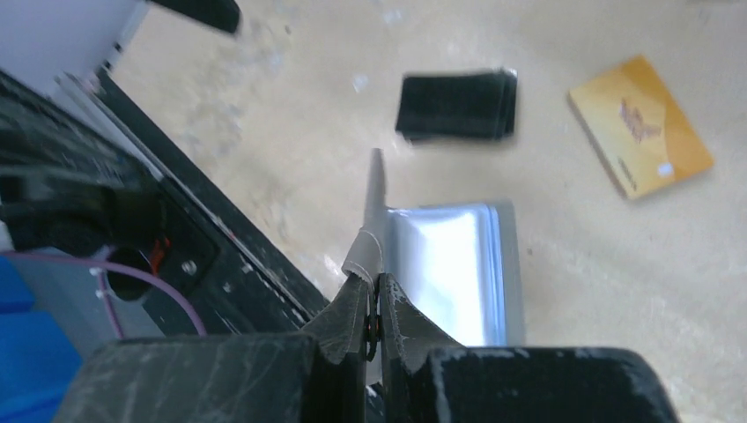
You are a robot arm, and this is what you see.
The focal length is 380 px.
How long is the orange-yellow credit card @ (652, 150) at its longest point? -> The object referred to as the orange-yellow credit card @ (652, 150) is roughly 0.091 m long.
